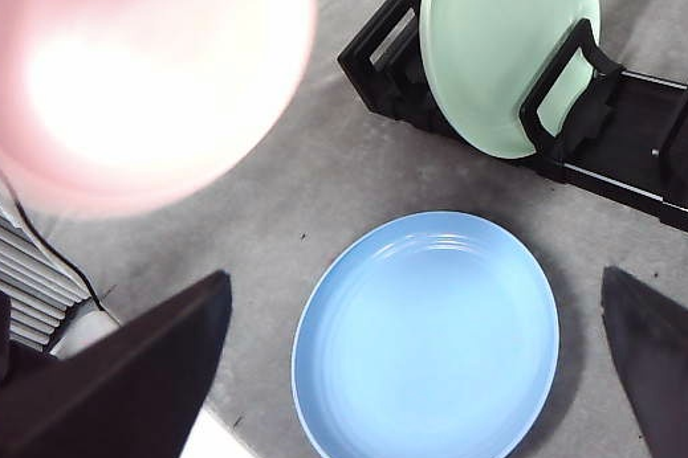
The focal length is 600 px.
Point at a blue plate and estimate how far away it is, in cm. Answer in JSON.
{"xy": [426, 338], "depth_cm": 43.6}
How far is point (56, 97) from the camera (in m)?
0.300
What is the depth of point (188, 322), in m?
0.102
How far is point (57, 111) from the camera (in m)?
0.299
